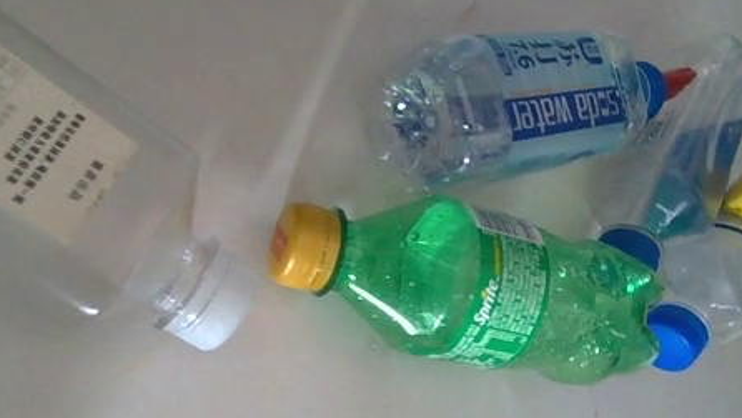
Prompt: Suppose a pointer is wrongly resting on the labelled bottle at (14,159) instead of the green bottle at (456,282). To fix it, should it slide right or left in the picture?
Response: right

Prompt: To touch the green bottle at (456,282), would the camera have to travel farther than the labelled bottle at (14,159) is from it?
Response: yes

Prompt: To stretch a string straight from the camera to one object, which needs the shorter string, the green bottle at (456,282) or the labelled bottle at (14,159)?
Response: the labelled bottle

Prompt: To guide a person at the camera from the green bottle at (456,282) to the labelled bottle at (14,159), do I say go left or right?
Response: left

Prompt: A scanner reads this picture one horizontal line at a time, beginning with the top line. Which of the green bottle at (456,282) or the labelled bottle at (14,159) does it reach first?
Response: the labelled bottle

